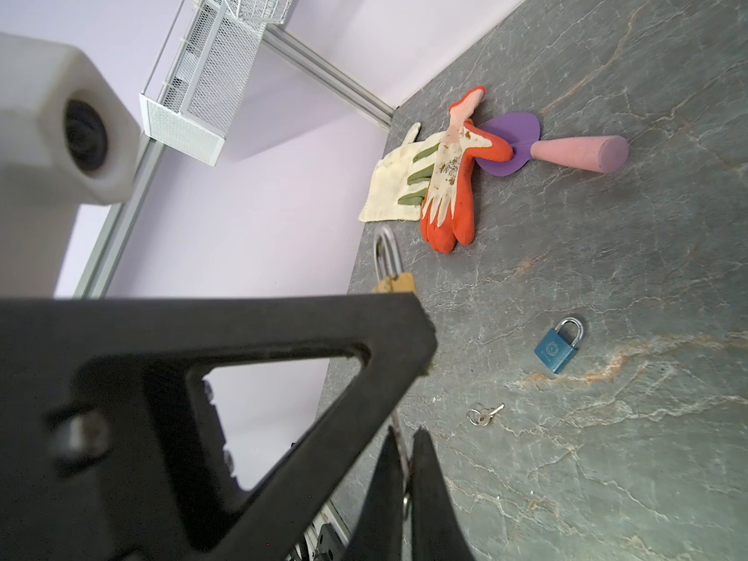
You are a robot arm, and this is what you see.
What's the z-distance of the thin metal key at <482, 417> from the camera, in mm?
Somewhere near 300 mm.

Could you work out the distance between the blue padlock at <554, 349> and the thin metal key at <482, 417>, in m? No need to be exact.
Close to 0.10 m.

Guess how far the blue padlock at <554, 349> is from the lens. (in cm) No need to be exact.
Roughly 25 cm from the viewpoint.

